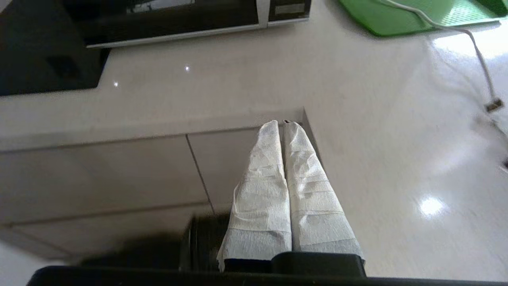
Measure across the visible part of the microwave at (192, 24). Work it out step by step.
Real size ~ 42.3 cm
Edges: (74, 24), (283, 24)
Apparent size = 283 - 74 = 209 px
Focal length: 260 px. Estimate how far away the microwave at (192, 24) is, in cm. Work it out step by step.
Distance from the camera = focal length * real size / apparent size = 260 * 42.3 / 209 = 52.6 cm
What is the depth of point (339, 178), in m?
0.37
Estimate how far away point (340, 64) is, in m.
0.52
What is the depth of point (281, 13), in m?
0.56
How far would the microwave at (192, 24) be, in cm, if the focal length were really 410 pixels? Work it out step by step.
Distance from the camera = focal length * real size / apparent size = 410 * 42.3 / 209 = 83.0 cm
